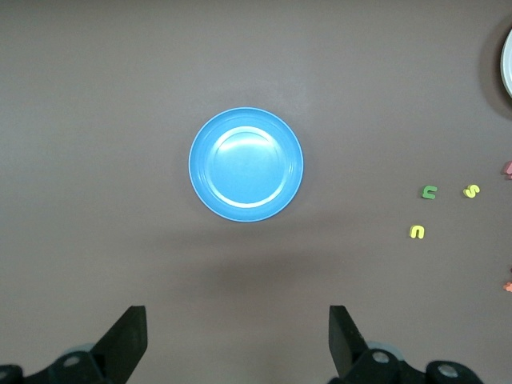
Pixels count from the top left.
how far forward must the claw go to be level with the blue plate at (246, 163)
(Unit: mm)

395 millimeters

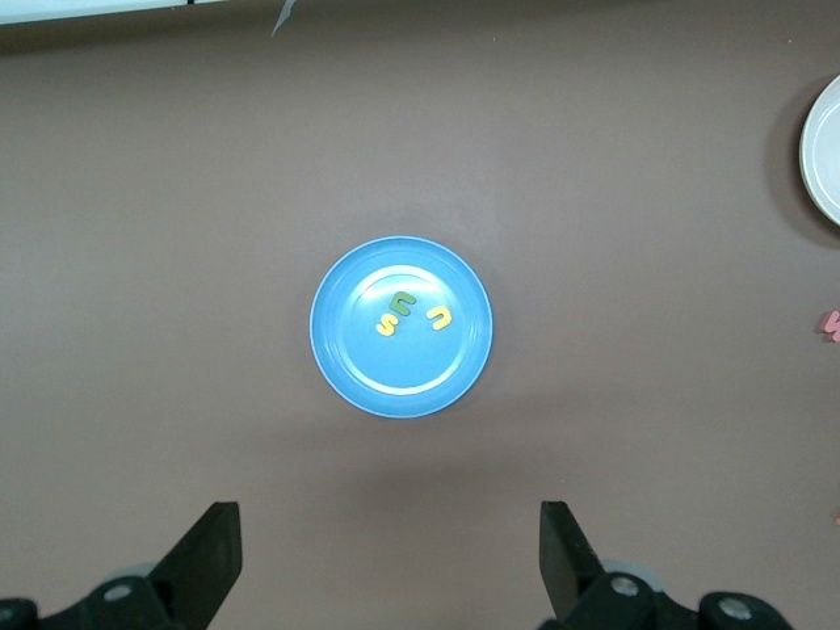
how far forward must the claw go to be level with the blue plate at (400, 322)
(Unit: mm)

406 millimeters

